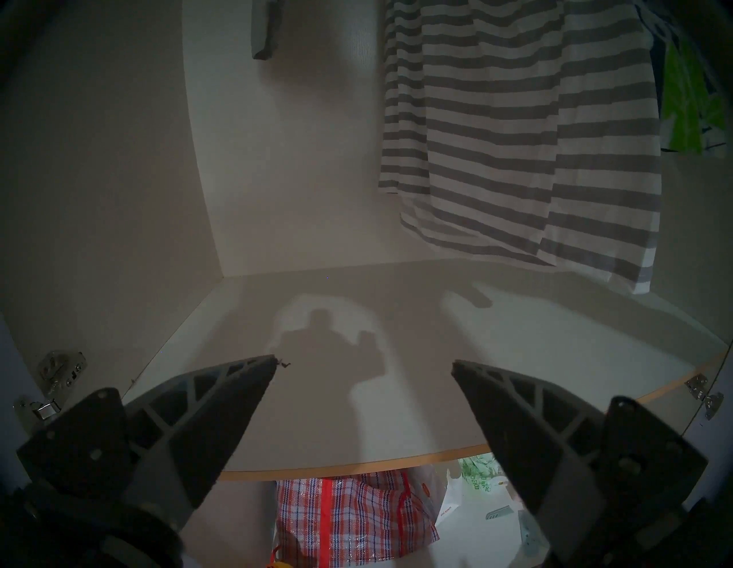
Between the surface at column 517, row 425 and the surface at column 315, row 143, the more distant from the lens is the surface at column 315, row 143.
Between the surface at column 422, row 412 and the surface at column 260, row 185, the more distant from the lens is the surface at column 260, row 185.
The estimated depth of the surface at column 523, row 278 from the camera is 59.6 centimetres.
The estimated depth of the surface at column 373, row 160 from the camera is 61.6 centimetres.
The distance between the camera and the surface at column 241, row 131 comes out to 55.8 centimetres.
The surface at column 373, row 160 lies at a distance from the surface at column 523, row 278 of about 42.5 centimetres.
